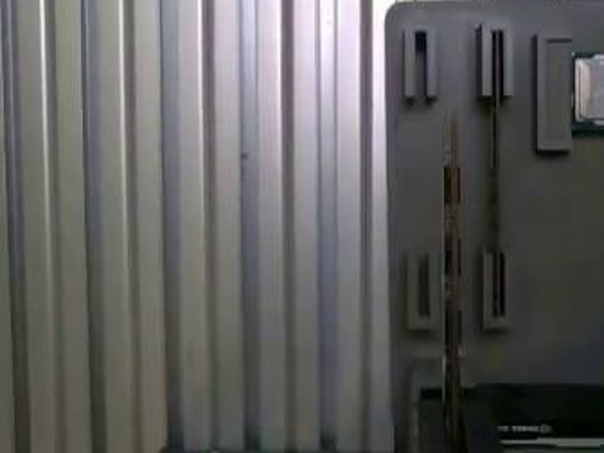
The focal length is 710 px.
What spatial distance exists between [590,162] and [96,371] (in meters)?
0.273

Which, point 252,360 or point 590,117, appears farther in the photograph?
point 252,360

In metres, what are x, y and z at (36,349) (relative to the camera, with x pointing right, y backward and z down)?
(-0.134, -0.386, 0.063)

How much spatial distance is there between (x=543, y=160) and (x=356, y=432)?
0.553 feet

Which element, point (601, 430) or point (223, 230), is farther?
point (223, 230)

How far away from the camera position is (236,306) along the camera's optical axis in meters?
0.372

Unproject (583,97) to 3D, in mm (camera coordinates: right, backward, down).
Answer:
(134, -323, -61)

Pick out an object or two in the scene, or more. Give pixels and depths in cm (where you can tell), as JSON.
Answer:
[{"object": "tray", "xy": [579, 286], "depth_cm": 34.2}, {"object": "ram", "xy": [448, 252]}, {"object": "slatted table", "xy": [150, 124], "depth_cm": 36.9}]

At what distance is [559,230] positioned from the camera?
13.41 inches

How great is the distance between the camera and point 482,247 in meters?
0.343

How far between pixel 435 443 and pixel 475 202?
0.220m

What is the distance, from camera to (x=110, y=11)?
0.366m

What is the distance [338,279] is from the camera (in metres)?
0.364

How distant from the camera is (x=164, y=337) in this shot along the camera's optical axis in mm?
378

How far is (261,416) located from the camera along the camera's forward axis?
1.233 ft

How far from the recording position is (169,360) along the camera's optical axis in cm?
37.9

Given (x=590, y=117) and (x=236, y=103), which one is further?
(x=236, y=103)

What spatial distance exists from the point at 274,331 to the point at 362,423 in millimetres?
66
